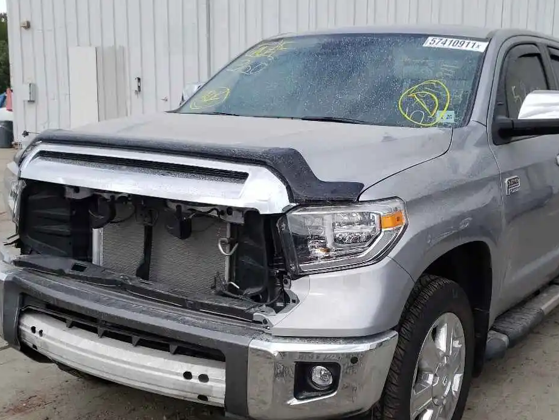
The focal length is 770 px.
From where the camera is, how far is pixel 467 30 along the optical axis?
14.0ft

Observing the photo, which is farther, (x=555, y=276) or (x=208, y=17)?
(x=208, y=17)

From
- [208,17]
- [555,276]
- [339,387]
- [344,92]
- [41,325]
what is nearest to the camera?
[339,387]

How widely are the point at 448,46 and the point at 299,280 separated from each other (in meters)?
1.96

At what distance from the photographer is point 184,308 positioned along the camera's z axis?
285cm

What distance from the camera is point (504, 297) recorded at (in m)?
3.78

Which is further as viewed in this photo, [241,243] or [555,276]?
[555,276]

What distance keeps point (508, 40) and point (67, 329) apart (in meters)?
2.76

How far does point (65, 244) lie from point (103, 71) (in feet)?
49.9

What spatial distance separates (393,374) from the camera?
2828 mm

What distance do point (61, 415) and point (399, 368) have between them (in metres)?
1.87

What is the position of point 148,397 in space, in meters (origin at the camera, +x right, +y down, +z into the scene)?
(-0.68, 0.97, 3.99)

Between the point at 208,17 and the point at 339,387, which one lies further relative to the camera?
the point at 208,17

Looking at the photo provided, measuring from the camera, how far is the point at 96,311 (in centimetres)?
292

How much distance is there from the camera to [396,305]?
2726 millimetres

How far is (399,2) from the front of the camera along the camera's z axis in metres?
13.7

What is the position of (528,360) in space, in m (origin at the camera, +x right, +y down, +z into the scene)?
(1.54, 0.92, 4.64)

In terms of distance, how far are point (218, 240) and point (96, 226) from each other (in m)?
0.64

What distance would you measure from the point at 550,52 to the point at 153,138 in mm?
2957

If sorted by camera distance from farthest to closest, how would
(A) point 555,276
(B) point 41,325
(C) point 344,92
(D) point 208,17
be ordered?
(D) point 208,17 > (A) point 555,276 > (C) point 344,92 > (B) point 41,325

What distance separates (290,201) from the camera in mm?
2649

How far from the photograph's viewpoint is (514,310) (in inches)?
167

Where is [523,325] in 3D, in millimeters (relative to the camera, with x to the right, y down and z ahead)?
(1294, 613, 4012)
